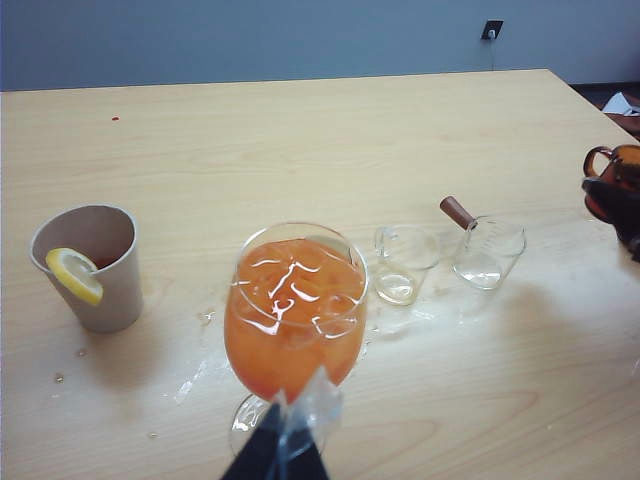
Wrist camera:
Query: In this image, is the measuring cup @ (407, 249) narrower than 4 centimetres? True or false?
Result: False
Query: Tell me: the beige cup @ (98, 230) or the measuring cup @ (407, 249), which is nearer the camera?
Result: The beige cup
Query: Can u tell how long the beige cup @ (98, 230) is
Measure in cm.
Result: 10.5 centimetres
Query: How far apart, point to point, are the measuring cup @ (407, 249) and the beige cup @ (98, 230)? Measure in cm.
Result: 31.3 centimetres
